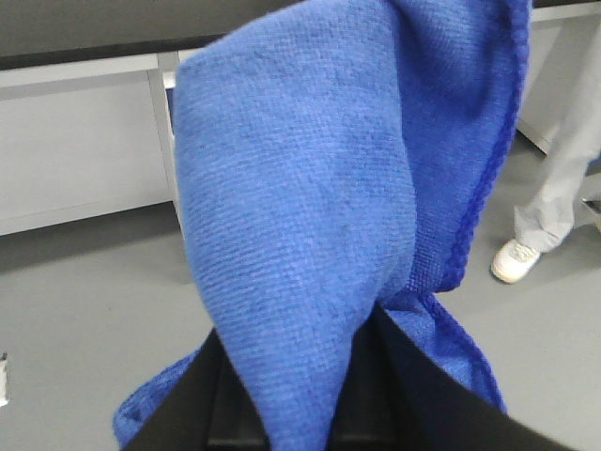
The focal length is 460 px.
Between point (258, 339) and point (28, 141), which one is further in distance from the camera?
point (28, 141)

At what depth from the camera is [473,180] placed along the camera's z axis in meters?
0.125

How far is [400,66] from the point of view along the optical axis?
4.51 inches

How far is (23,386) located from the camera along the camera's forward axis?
1.119m

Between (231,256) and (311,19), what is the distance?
0.167ft

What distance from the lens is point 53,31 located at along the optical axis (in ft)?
2.628

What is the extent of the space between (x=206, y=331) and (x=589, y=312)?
3.682 ft

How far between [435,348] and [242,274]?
0.268ft

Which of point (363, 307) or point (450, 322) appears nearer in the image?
point (363, 307)

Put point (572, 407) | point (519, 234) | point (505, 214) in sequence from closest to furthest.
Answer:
point (572, 407) < point (519, 234) < point (505, 214)

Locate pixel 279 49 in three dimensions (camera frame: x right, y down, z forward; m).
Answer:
(-0.004, -0.033, 0.095)

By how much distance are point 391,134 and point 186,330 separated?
1234mm

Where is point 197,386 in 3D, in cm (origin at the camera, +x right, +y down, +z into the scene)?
(-1.7, 3.1, 8.1)

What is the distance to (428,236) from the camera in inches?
5.04

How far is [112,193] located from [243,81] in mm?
1470

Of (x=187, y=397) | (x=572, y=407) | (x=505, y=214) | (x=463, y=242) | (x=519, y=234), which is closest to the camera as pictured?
(x=187, y=397)

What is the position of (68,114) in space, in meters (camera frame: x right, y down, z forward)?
(-0.599, -0.254, 1.224)

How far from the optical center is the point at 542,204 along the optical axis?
1.326 metres

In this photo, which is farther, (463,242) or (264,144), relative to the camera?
(463,242)

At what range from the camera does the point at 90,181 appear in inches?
54.89

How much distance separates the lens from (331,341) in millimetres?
85

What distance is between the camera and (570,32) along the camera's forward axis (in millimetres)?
1687

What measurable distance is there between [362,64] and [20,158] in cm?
138.8
